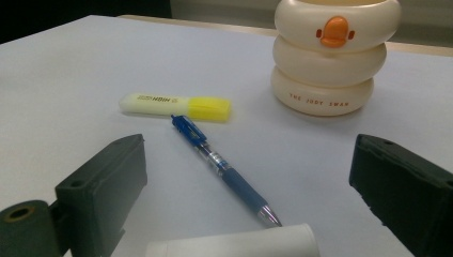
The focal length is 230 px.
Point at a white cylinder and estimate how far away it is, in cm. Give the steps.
Location: (235, 244)
Edge pixels: (170, 240), (315, 240)
Apparent size = 315 − 170 = 145 px
True size ≈ 8.8 cm
Distance from the camera = focal length × true size ÷ apparent size = 230 × 8.8 ÷ 145 = 14.0 cm
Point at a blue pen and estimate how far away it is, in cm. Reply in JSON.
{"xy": [224, 169], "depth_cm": 17.3}
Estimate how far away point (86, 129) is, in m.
0.235
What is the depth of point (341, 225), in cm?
14.6
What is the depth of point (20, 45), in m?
0.451
